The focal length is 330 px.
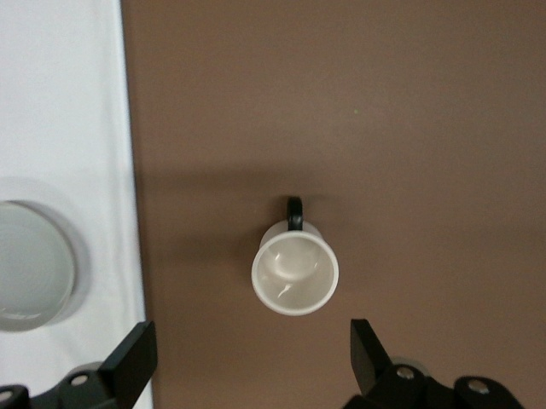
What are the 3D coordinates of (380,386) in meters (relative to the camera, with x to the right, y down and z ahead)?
(0.032, 0.054, 0.098)

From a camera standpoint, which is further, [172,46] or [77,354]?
[77,354]

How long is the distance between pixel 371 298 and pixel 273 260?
14.6 centimetres

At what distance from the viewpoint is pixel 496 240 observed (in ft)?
1.418

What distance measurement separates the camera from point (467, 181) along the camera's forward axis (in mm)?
420

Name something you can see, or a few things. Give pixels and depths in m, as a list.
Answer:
- mug (295, 273): 0.440 m
- gray plate (30, 266): 0.449 m

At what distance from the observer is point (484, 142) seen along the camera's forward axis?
410mm

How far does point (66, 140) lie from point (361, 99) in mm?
376

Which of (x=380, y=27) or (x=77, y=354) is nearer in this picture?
(x=380, y=27)

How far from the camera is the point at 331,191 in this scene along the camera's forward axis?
0.426m

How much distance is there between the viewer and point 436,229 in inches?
17.01

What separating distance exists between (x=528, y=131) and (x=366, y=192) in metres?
0.212

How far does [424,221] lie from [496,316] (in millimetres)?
175

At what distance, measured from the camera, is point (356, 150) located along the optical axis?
0.416 meters

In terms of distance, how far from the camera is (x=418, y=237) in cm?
43.4

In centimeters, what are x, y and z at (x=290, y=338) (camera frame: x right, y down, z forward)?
(2.2, 18.8, 46.6)

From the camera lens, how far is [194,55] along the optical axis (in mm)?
399
